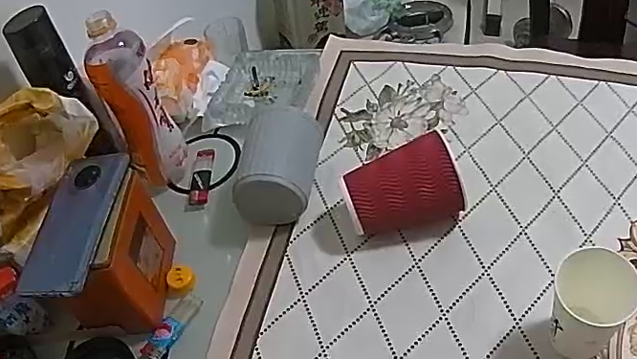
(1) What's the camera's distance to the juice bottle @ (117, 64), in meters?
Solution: 0.548 meters
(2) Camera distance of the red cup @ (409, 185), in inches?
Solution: 22.0 inches
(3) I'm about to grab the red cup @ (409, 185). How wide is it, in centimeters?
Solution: 7.6 centimeters
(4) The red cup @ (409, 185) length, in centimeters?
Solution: 11.2 centimeters
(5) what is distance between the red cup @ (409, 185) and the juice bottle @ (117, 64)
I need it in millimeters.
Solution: 326 millimeters
